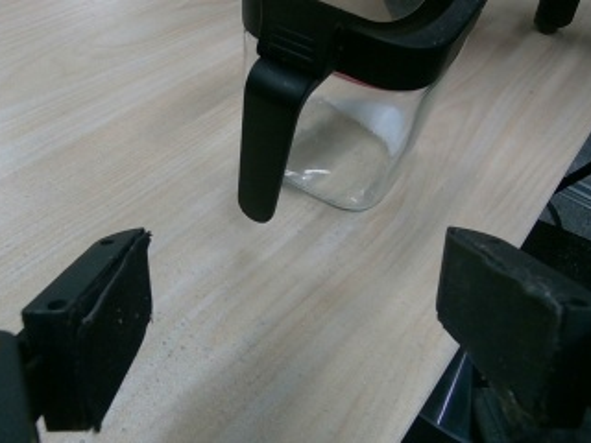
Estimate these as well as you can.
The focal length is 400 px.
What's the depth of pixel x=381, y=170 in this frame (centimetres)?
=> about 17.0 centimetres
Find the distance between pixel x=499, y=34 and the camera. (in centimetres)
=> about 30.9 centimetres
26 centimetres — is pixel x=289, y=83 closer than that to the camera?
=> yes
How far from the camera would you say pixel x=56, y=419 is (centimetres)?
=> about 6.4 centimetres
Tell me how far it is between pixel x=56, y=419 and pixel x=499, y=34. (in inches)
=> about 14.0 inches
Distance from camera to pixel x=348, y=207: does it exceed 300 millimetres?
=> no
